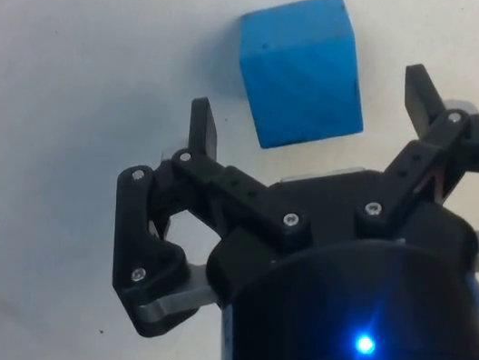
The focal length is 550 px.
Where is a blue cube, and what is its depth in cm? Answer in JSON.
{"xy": [300, 69], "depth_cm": 23.6}
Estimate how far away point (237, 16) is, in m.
0.278
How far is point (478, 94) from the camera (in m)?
0.298
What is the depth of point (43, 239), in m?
0.378
